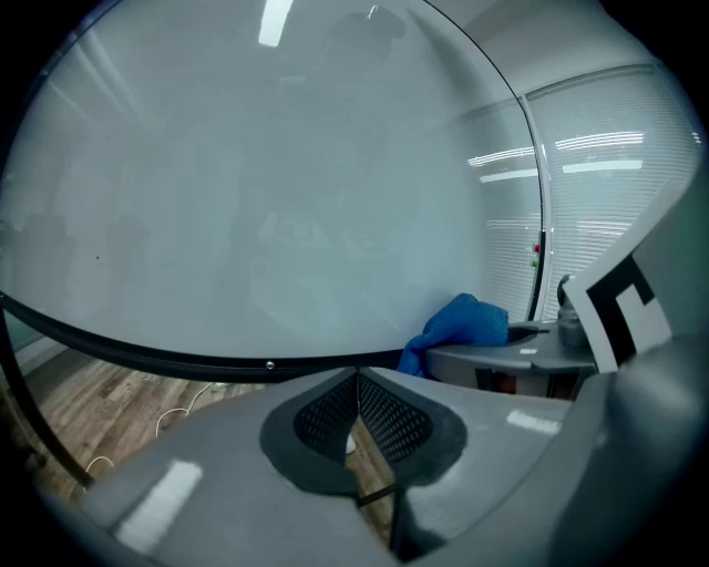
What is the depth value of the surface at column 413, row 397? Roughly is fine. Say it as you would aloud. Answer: six centimetres
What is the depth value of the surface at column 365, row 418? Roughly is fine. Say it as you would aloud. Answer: nine centimetres
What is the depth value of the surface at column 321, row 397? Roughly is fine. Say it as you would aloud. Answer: seven centimetres
